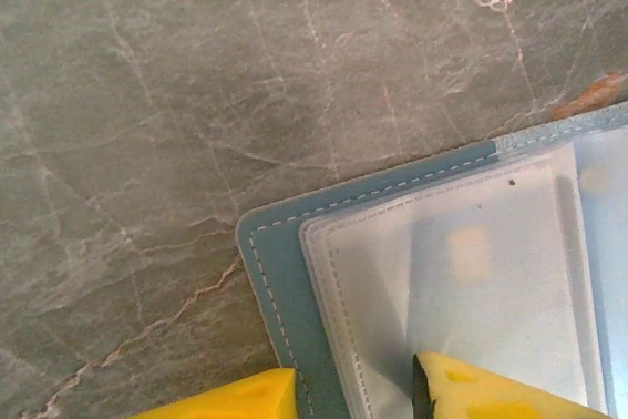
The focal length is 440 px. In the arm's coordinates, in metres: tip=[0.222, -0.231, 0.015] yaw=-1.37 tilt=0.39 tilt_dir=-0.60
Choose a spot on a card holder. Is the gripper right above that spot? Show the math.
Card holder: at (547, 267)
Going straight down, the gripper lands at: (352, 372)
Error right in the picture ≈ 0.048 m
Error up in the picture ≈ 0.020 m
Picture right, in the arm's axes = (cos(yaw), sin(yaw)) = (cos(-1.37), sin(-1.37)) = (0.199, -0.980)
Picture up, in the arm's axes = (-sin(yaw), cos(yaw)) = (0.980, 0.199)
Move = error right × picture right + error up × picture up = 0.048 × (0.199, -0.980) + 0.020 × (0.980, 0.199) = (0.029, -0.043) m
Goal = tip + move = (0.222, -0.231) + (0.029, -0.043) = (0.251, -0.274) m
Length of the move = √(0.029² + (-0.043)²) = 0.052 m
Lined up (within 0.02 m)? 0.052 ≥ 0.02, so no
